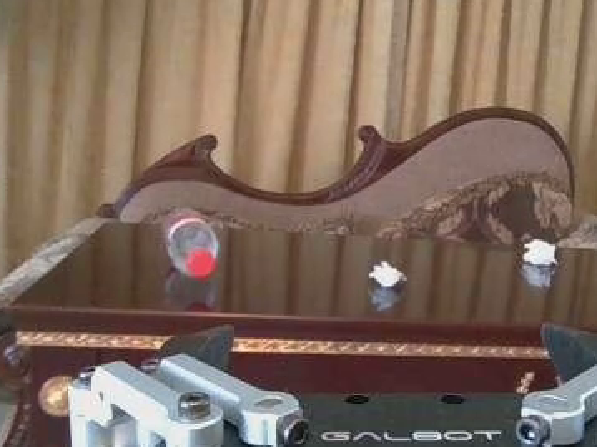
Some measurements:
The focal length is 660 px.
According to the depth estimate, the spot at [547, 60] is two hundred eighty-six centimetres from the camera.
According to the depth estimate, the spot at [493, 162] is two hundred twenty-seven centimetres from the camera.
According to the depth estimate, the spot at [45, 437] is seventy-two centimetres from the camera.
